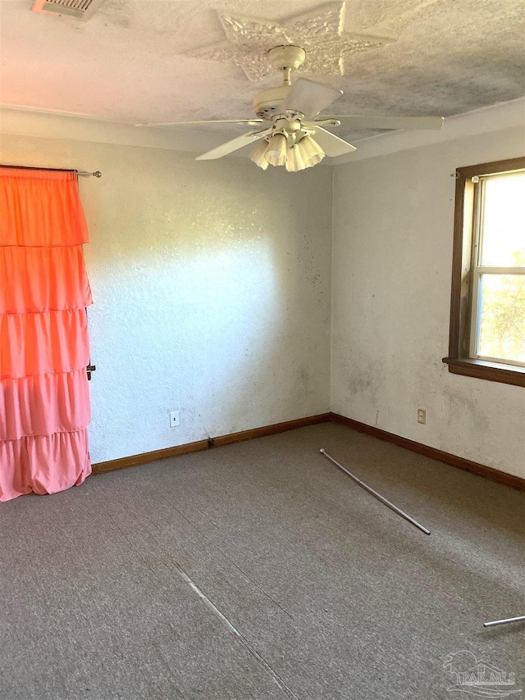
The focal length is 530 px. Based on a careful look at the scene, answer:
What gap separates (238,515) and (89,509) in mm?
909

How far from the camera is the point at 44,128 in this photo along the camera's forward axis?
10.7ft

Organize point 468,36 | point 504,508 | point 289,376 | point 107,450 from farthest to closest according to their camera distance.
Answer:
point 289,376, point 107,450, point 504,508, point 468,36

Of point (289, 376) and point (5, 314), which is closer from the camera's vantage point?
point (5, 314)

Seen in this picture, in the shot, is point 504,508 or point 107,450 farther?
point 107,450

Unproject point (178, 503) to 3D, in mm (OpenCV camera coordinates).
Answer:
(-519, 949, 3270)

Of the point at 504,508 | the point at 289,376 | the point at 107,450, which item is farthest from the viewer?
the point at 289,376

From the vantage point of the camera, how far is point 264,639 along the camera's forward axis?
2.10 metres

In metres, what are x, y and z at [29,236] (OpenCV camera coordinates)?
(-1.41, -0.69, 3.21)

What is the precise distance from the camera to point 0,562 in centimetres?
264

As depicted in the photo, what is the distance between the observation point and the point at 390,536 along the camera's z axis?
2.85 meters

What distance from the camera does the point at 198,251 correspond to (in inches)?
156

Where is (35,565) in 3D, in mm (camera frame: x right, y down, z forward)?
(-1122, 1065, 2621)

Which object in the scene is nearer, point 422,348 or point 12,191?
point 12,191

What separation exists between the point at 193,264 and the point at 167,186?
1.89 feet

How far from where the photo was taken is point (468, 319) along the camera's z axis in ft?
12.1

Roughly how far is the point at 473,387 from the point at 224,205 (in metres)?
2.23

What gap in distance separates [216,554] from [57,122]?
8.98 ft

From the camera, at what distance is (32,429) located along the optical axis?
3350 mm

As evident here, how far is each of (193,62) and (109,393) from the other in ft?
7.32

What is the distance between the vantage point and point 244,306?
4.25m

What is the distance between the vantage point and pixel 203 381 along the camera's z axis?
4133mm

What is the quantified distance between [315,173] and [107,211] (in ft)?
6.01
